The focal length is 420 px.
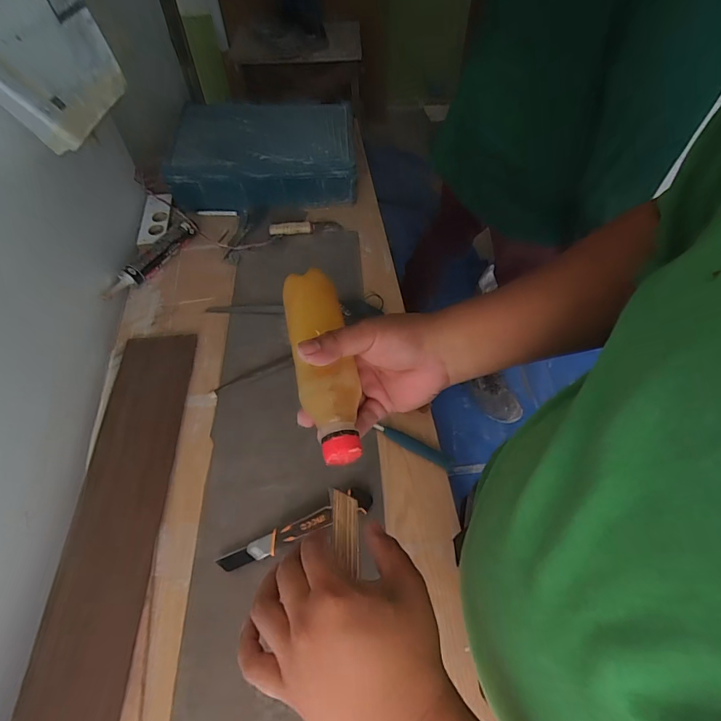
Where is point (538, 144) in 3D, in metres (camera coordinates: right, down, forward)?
(0.341, -0.414, 0.814)

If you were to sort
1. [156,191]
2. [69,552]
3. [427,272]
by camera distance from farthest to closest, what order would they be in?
[427,272] → [156,191] → [69,552]

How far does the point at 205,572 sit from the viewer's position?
61.0cm

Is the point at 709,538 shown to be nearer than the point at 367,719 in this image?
Yes

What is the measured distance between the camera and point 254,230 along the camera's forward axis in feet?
3.421

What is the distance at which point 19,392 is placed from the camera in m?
0.881

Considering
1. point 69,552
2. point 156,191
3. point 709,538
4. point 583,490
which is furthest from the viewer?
point 156,191

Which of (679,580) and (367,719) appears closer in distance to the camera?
(679,580)

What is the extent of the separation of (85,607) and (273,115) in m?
1.153

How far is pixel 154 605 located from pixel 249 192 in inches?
35.10

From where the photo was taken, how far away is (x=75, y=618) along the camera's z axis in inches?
23.25

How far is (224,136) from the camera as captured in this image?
1.101 meters

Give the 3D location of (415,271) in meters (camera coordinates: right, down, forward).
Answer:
(0.170, -0.275, 1.311)

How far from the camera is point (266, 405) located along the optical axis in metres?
0.781

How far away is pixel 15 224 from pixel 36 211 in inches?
1.94

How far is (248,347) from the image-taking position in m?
0.852

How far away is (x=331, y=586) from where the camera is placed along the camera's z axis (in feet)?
0.846

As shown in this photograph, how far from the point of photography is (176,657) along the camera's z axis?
0.560 meters

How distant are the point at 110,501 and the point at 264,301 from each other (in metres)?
0.467

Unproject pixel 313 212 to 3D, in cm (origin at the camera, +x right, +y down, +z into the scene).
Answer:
(-12.1, -38.1, 109.2)

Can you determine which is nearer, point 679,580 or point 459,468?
point 679,580

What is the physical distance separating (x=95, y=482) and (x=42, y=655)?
0.797 feet

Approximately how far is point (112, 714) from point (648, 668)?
0.625 m
